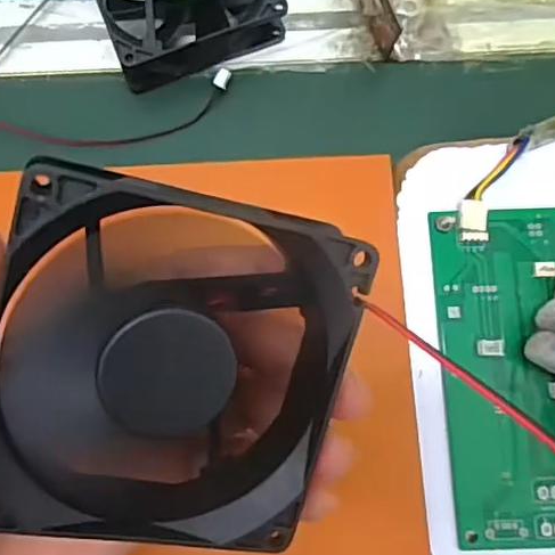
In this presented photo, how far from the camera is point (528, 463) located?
0.274m

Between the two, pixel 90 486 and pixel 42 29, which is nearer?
pixel 90 486

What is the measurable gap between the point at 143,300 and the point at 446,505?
0.557 ft

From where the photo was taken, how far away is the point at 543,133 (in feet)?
0.959

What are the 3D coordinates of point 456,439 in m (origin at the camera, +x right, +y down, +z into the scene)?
(0.071, 0.064, 0.276)

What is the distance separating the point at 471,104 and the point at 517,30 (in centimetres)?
4.1

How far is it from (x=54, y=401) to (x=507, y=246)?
0.206 m

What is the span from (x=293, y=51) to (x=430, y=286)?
13.1 cm

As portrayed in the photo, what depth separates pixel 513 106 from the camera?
13.03 inches

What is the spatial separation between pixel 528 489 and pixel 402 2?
22.3cm

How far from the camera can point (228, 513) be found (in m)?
0.163

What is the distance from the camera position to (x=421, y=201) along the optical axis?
29.1 cm

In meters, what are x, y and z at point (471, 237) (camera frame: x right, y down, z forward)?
(0.080, -0.017, 0.284)

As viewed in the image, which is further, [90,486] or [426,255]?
[426,255]

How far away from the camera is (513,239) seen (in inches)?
11.35

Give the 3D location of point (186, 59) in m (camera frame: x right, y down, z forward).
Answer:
(-0.044, -0.103, 0.306)

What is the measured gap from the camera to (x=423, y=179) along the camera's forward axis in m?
0.292

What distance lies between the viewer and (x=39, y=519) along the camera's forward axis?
146 millimetres

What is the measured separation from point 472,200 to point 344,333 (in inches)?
6.03

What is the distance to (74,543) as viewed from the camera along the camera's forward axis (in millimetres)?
185
